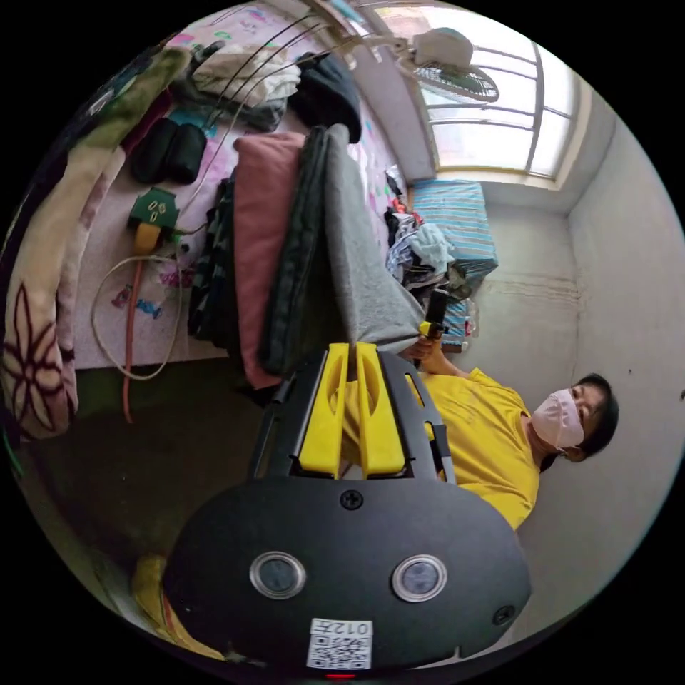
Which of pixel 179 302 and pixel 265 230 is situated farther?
pixel 179 302

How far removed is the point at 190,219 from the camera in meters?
0.267

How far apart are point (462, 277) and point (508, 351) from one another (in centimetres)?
117.6

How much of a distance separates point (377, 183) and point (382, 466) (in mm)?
1691

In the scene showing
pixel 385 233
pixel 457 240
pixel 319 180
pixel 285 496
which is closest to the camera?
pixel 285 496

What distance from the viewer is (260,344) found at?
21.4 cm

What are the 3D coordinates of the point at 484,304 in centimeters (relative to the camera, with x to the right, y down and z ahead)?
(190.0, -60.8, 228.5)

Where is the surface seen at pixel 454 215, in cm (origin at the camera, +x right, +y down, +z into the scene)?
(130.9, -158.1, 184.9)

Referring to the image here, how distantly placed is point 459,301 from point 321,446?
2.479 meters

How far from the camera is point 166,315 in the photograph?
25.8cm

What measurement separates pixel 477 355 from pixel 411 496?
113.02 inches

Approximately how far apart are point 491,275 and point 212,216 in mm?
3103

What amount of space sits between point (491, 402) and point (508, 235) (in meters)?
3.156

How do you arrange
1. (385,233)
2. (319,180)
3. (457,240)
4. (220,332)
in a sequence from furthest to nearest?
1. (457,240)
2. (385,233)
3. (220,332)
4. (319,180)

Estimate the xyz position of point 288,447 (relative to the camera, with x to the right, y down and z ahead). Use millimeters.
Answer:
(-20, 35, 66)

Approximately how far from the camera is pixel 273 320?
0.207m

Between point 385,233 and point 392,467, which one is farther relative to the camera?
point 385,233

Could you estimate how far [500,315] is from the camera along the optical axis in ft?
7.163

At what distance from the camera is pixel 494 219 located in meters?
2.112

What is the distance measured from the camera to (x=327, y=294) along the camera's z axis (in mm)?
224

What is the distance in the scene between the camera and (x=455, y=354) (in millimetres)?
2428

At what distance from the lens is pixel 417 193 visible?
204.5cm

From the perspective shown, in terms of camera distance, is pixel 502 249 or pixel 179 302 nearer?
pixel 179 302
